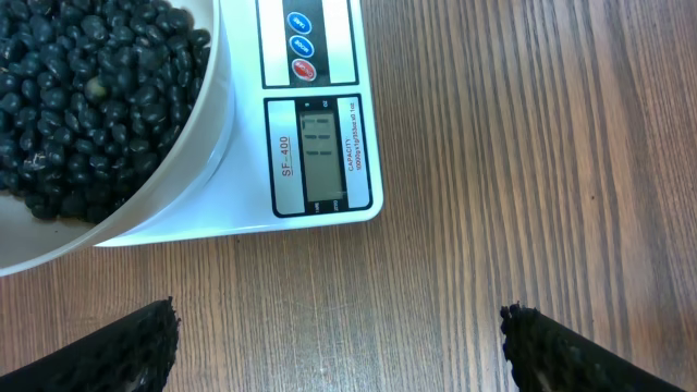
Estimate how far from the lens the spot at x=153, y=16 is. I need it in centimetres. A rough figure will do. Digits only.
17
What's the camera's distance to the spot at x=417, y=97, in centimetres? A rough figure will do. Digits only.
23
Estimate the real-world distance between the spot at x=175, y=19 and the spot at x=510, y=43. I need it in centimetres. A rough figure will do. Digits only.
20
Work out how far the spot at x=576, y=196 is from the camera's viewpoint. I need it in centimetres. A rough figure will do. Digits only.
23
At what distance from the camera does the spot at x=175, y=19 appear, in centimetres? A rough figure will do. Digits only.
17
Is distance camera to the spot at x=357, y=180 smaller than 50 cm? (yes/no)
Yes.
